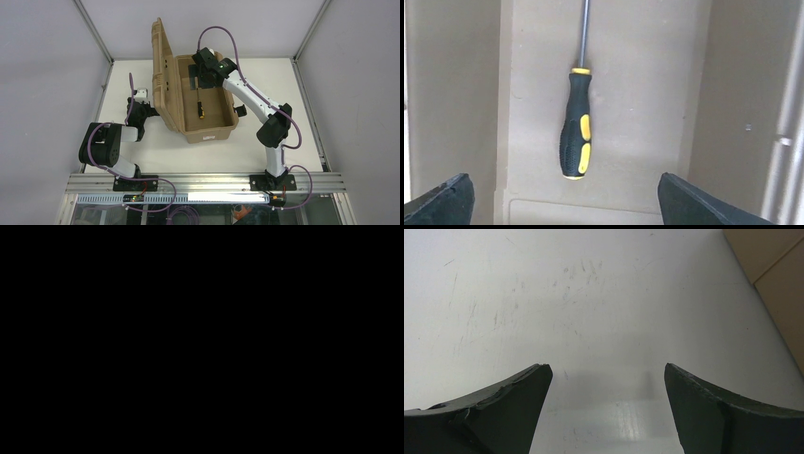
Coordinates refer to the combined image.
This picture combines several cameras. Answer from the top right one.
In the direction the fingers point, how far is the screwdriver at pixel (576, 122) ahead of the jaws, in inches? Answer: about 5.2 in
